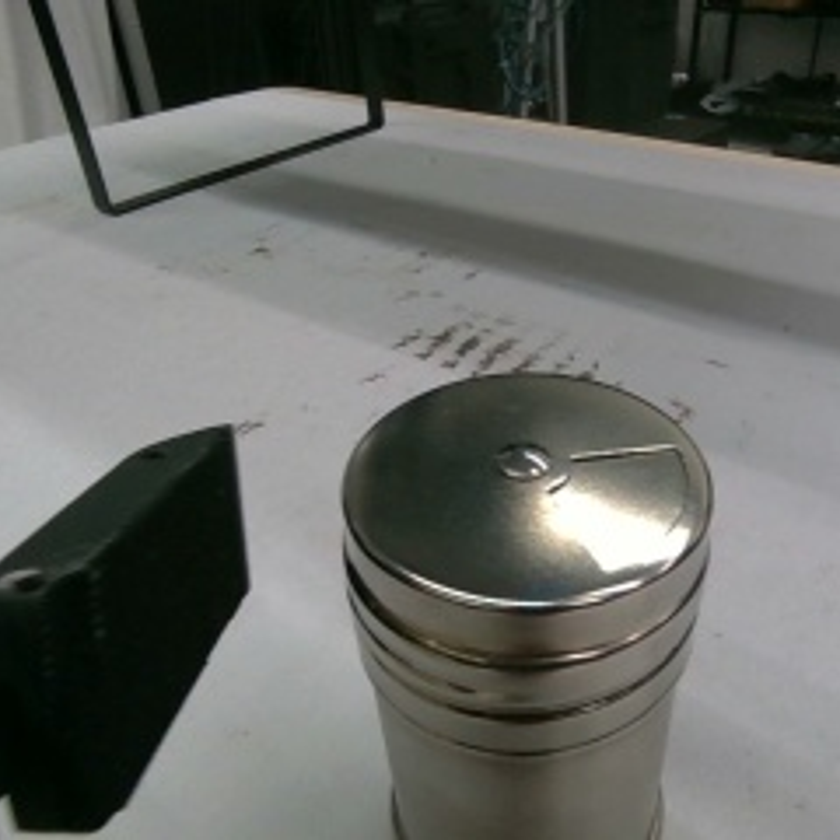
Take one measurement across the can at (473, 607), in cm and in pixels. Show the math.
Real span ≈ 3.8 cm
Opposite edges: (351, 607), (698, 607)
Apparent span = 698 − 351 = 347 px
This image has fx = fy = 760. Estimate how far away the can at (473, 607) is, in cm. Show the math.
Distance = focal length × real span / apparent span = 760 × 3.8 / 347 = 8.3 cm
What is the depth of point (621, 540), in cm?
7.7
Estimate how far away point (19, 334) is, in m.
0.287
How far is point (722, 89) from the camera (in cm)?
295.5
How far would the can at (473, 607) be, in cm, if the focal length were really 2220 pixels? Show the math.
Distance = focal length × real span / apparent span = 2220 × 3.8 / 347 = 24.3 cm
